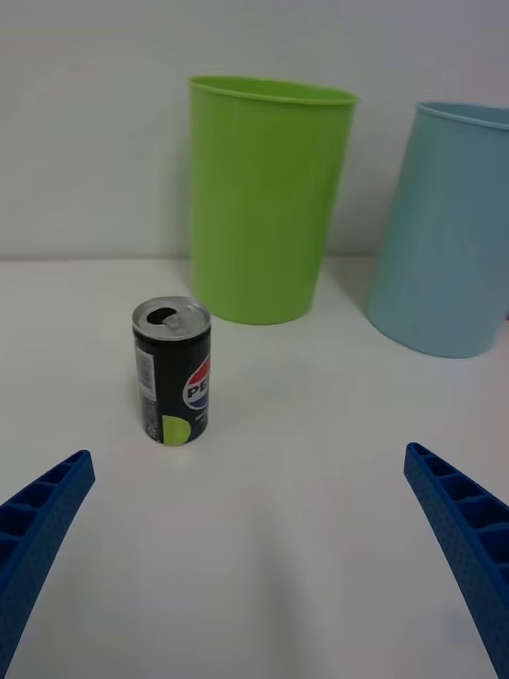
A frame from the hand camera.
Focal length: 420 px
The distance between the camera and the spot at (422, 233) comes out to 0.395 metres.
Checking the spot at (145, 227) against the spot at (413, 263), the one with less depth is the spot at (413, 263).
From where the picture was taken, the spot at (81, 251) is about 0.554 metres away.
